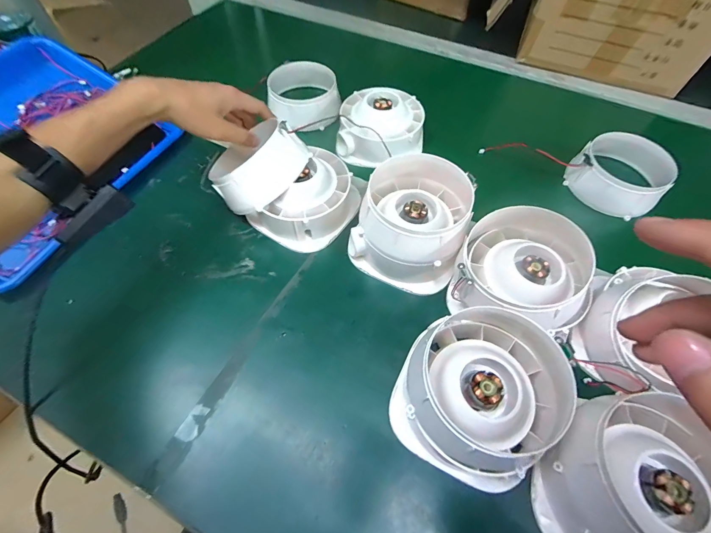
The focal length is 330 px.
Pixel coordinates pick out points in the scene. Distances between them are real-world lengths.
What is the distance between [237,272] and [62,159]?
191 millimetres

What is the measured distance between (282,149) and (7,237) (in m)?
0.256

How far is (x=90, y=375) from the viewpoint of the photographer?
329 mm

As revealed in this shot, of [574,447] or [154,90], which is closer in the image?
[574,447]

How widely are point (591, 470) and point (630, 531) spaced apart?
36 mm

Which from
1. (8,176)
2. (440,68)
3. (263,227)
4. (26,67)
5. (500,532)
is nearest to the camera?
(8,176)

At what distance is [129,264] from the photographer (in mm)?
411

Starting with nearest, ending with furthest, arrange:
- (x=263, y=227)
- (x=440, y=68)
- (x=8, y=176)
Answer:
(x=8, y=176)
(x=263, y=227)
(x=440, y=68)

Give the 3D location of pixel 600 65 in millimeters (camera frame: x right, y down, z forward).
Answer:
(441, -362, 600)

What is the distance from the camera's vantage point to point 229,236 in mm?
439

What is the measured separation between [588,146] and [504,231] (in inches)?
8.99

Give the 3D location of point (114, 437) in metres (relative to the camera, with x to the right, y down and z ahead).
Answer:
(-0.227, 0.161, 0.314)

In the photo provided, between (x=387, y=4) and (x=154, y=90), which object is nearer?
(x=154, y=90)

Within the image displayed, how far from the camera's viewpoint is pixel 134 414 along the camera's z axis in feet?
1.060

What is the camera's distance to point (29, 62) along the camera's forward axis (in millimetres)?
489

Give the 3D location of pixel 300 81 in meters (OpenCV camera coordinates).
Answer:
(-0.097, -0.324, 0.584)

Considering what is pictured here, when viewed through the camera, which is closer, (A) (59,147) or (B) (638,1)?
(A) (59,147)

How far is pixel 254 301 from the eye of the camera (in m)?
0.391

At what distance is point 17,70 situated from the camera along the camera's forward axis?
483 millimetres

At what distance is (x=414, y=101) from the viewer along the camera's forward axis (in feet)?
1.713

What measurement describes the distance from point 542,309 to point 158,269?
42.4 cm

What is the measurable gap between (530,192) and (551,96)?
19.0cm

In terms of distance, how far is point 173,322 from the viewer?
0.368m
